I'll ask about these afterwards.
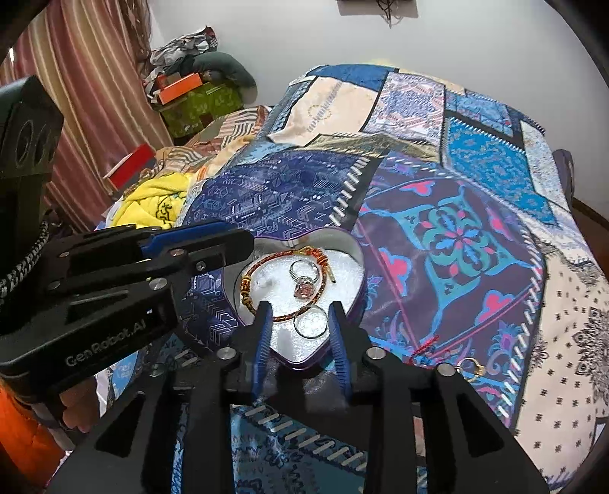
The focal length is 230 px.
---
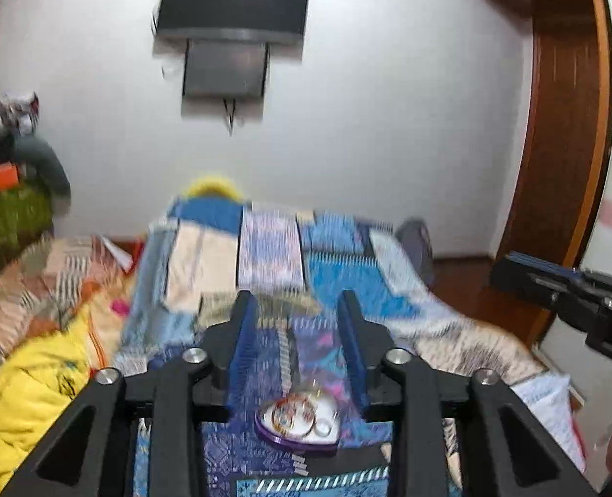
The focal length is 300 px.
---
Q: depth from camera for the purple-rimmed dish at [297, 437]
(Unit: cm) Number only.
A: 28.7
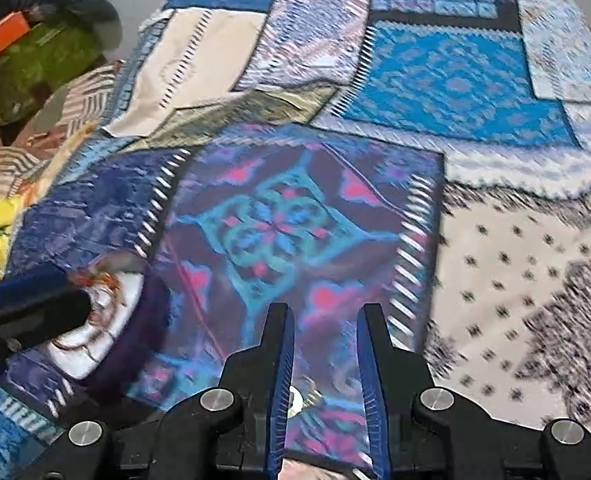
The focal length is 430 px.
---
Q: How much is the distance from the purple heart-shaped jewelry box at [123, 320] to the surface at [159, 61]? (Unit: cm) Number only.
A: 50.1
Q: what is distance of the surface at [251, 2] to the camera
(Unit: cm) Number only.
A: 64.3
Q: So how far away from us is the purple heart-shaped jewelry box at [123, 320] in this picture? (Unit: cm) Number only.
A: 24.0
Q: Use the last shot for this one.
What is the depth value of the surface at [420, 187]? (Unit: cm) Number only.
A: 29.0
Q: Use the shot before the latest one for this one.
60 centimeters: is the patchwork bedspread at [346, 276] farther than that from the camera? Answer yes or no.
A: Yes.
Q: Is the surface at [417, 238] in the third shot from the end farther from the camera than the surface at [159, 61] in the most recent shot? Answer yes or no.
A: No.
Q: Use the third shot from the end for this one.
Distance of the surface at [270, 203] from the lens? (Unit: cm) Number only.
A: 23.3
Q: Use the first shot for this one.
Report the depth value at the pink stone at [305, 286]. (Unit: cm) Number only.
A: 15.6
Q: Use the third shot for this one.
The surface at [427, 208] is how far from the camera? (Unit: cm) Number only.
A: 26.6
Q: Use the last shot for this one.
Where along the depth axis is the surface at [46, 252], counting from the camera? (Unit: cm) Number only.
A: 33.7
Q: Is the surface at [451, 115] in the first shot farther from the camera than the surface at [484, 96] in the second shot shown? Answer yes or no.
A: No.
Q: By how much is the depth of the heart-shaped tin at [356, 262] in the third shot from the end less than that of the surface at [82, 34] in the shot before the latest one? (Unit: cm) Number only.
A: 77.9
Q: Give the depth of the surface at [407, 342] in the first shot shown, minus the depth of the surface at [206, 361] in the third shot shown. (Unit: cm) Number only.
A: -11.0
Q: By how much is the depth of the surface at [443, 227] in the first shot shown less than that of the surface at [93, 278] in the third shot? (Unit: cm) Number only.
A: 11.4
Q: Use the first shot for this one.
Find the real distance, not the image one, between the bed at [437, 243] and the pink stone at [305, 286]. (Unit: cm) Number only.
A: 11.0
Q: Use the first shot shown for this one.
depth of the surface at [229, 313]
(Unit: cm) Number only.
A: 17.5
